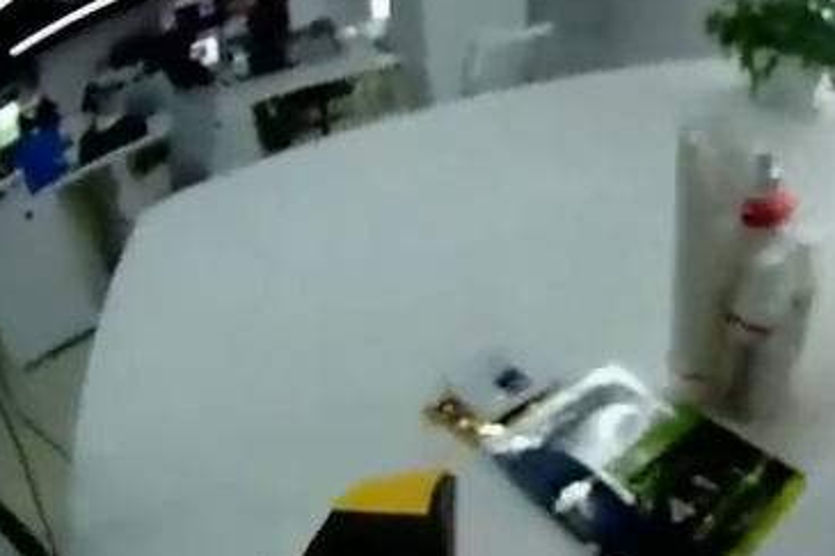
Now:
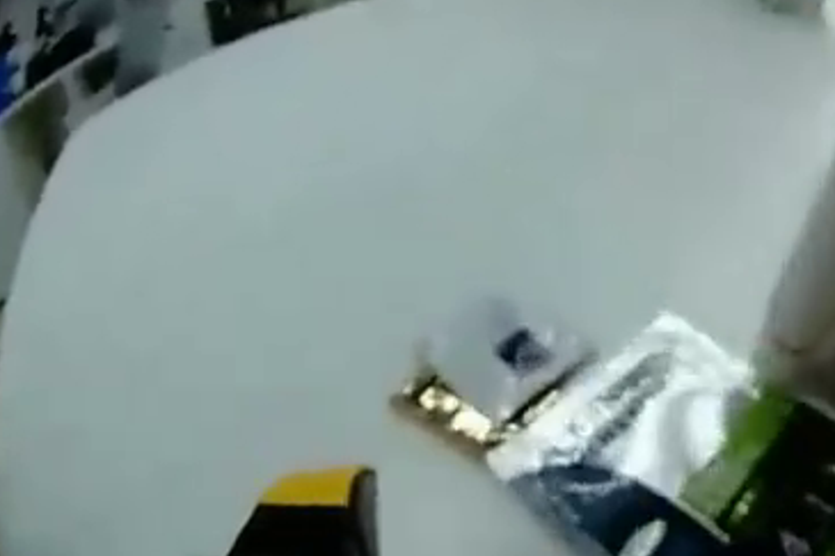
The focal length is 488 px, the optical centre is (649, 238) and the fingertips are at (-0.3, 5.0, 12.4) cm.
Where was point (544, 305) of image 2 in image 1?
[530, 353]
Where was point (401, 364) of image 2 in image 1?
[431, 387]
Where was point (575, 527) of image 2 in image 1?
[532, 484]
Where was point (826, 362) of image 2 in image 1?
[728, 386]
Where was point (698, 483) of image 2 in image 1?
[616, 463]
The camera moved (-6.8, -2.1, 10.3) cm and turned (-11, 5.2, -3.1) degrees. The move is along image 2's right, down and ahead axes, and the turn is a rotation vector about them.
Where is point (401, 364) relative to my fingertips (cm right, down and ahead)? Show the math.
In image 1: (431, 387)
Lens distortion: too large to triangulate
Depth ≈ 20.4 cm
Right of the camera ≈ -11.7 cm
Down from the camera ≈ 6.0 cm
From the fingertips = (right, down, depth) - fingertips = (-11.7, 6.0, 20.4) - (-0.3, 5.0, 12.4) = (-11.4, 1.0, 8.0) cm
Is that point where the fingertips would close? no
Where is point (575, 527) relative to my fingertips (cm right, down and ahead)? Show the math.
In image 1: (532, 484)
Lens distortion: significant, but it mostly cancels in the depth
With the camera's turn undone = (532, 484) rotated by (11, -5.2, 3.1) degrees = (484, 373)
Parallax in y = 373 - 527 = -154 px
Pixels from centre = 373 - 238 = 135 px
Depth = (focal length · move down - pixels from centre · move ahead) / parallax = (488 · (-2.1) - 135 · 10.3) / (-154) = (-1024.8 - 1390.5) / (-154) = -2415.3 / (-154) = 15.7 cm
Right of the camera ≈ -2.7 cm
Down from the camera ≈ 10.8 cm
From the fingertips = (right, down, depth) - fingertips = (-2.7, 10.8, 15.7) - (-0.3, 5.0, 12.4) = (-2.4, 5.8, 3.3) cm
Is that point where the fingertips would close? no
